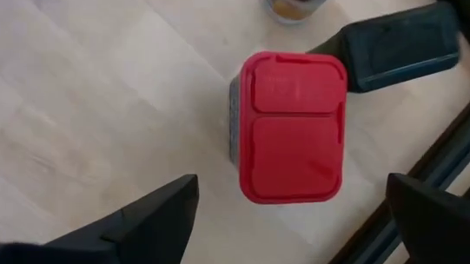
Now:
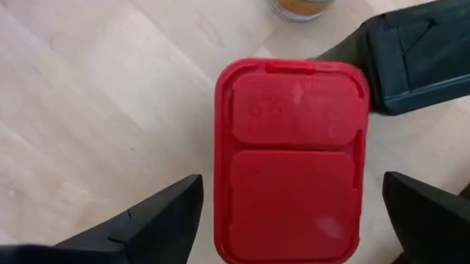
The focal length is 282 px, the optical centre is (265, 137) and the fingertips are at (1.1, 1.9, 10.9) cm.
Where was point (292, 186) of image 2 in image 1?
[297, 141]
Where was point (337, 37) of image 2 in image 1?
[320, 38]
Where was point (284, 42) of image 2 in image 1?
[276, 41]
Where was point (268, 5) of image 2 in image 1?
[265, 11]
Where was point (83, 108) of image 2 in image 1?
[107, 95]
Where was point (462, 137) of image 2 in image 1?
[416, 118]
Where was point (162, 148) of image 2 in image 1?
[175, 127]
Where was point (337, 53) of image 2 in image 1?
[323, 49]
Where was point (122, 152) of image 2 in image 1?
[141, 132]
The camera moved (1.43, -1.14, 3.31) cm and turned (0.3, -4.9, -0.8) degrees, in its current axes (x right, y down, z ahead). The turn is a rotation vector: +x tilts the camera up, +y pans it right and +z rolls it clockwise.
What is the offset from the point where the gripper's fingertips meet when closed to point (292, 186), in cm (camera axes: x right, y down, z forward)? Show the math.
Same point in image 1: (297, 141)
Lens distortion: small
With the camera's turn undone = (297, 141) rotated by (-0.3, 4.9, 0.8) degrees = (322, 143)
Shift in y = 143 − 186 = -43 px
Pixels from centre = 143 − 137 = 6 px
Depth = (focal length × move down − pixels from centre × move ahead) / shift = (282 × (-1.14) − 6 × 3.31) / (-43) = (-321.48 − 19.86) / (-43) = -341.34 / (-43) = 7.9 cm
Right of the camera = (x − centre x) × depth / focal length = (292 − 265) × 7.9 / 282 = 0.8 cm
Down from the camera = (y − centre y) × depth / focal length = (186 − 137) × 7.9 / 282 = 1.4 cm
From the fingertips = (right, down, depth) − fingertips = (0.8, 1.4, 7.9) − (1.1, 1.9, 10.9) = (-0.3, -0.5, -3.0) cm
Between the fingers? maybe
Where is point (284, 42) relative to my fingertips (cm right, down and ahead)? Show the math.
Same point in image 1: (276, 41)
Lens distortion: small
With the camera's turn undone = (276, 41) rotated by (-0.3, 4.9, 0.8) degrees = (302, 42)
Shift in x = 302 − 284 = 18 px
Pixels from centre = 302 − 265 = 37 px
Depth = (focal length × move right − pixels from centre × move ahead) / shift = (282 × 1.43 − 37 × 3.31) / 18 = (403.26 − 122.47) / 18 = 280.79 / 18 = 15.6 cm
Right of the camera = (x − centre x) × depth / focal length = (284 − 265) × 15.6 / 282 = 1.1 cm
Down from the camera = (y − centre y) × depth / focal length = (42 − 137) × 15.6 / 282 = -5.3 cm
From the fingertips = (right, down, depth) − fingertips = (1.1, -5.3, 15.6) − (1.1, 1.9, 10.9) = (0.0, -7.2, 4.7) cm
Between the fingers? no
